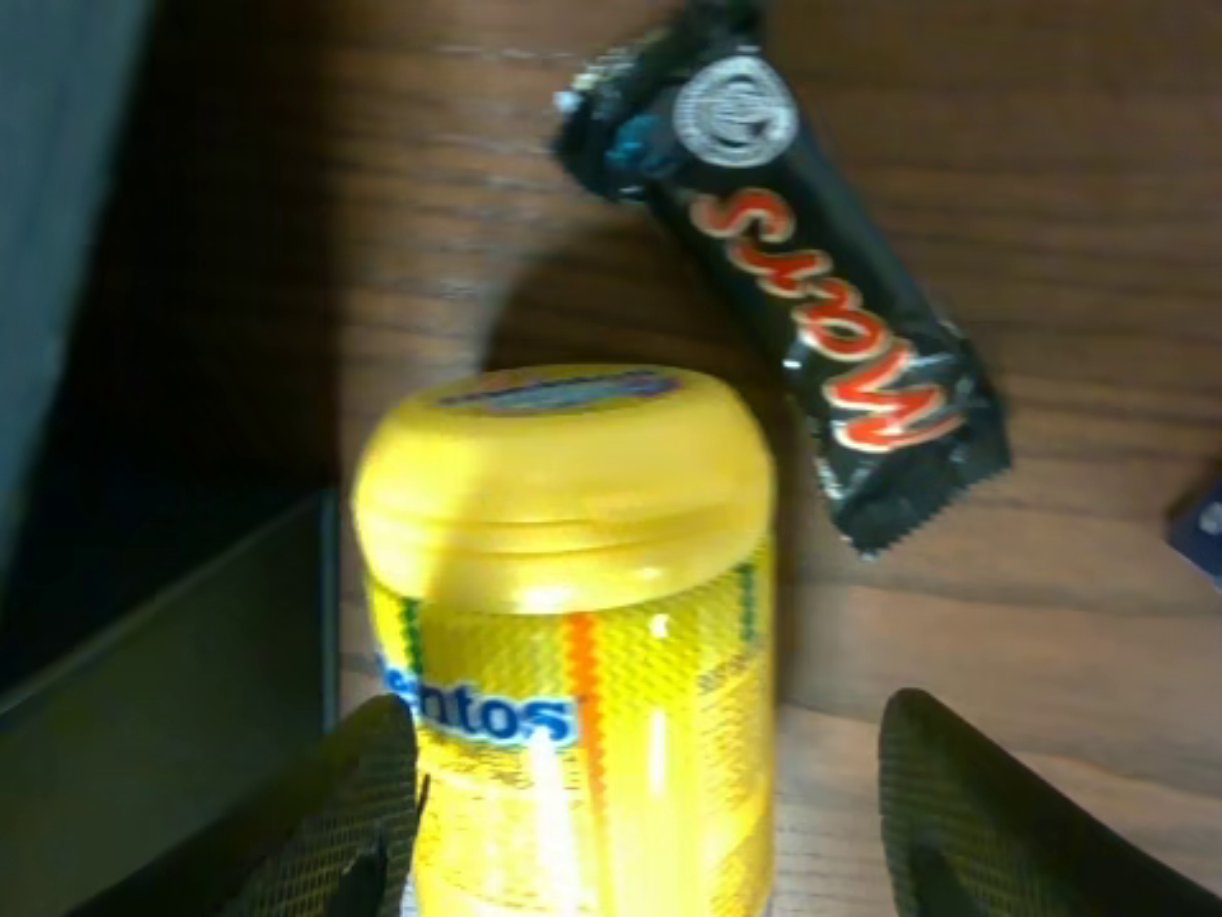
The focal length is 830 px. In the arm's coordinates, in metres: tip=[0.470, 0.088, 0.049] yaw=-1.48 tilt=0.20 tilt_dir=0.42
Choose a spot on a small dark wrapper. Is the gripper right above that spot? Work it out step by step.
Small dark wrapper: at (686, 138)
Where the gripper would land: (636, 744)
Gap right in the picture ≈ 0.004 m
Gap up in the picture ≈ 0.072 m
Picture right, in the arm's axes = (cos(yaw), sin(yaw)) = (cos(-1.48), sin(-1.48)) = (0.091, -0.996)
Picture up, in the arm's axes = (-sin(yaw), cos(yaw)) = (0.996, 0.091)
Move = gap right × picture right + gap up × picture up = 0.004 × (0.091, -0.996) + 0.072 × (0.996, 0.091) = (0.072, 0.003) m
Target = tip + move = (0.470, 0.088) + (0.072, 0.003) = (0.542, 0.091) m
Distance to move = √(0.072² + 0.003²) = 0.072 m
Lined up (within 0.02 m)? 0.072 ≥ 0.02, so no
